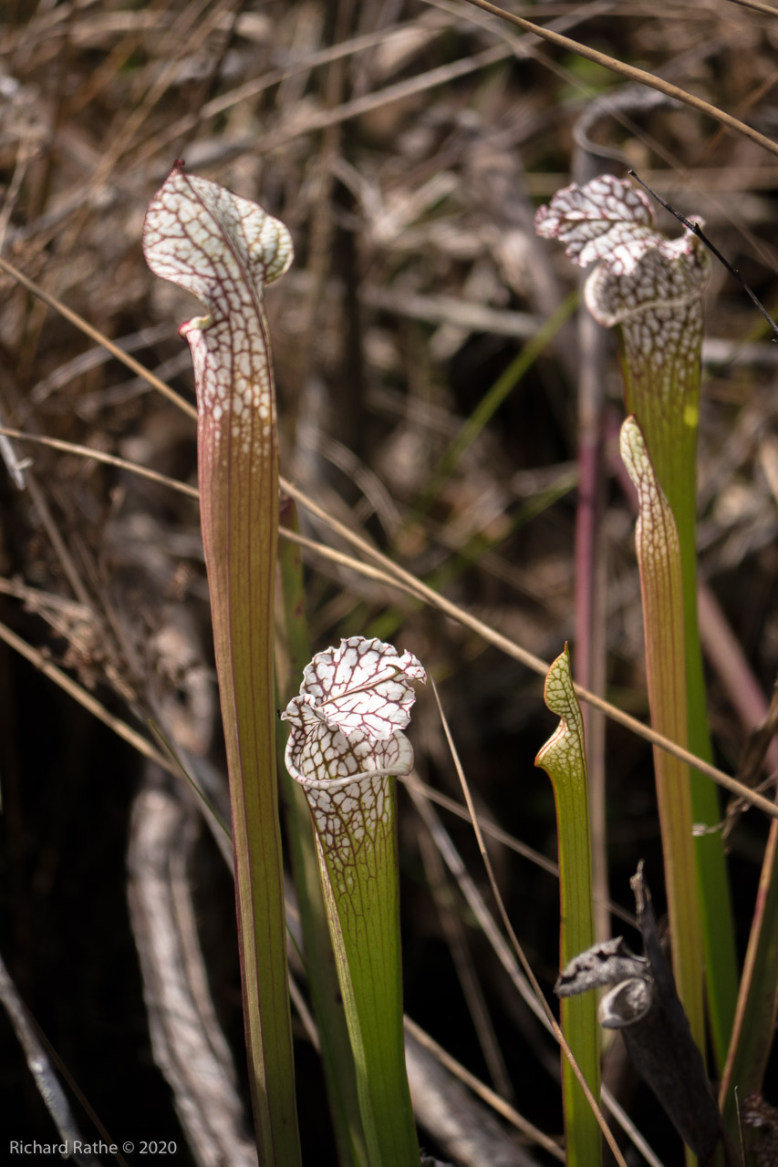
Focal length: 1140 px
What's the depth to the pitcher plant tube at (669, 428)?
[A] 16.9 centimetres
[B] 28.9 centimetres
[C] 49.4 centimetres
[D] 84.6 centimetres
C
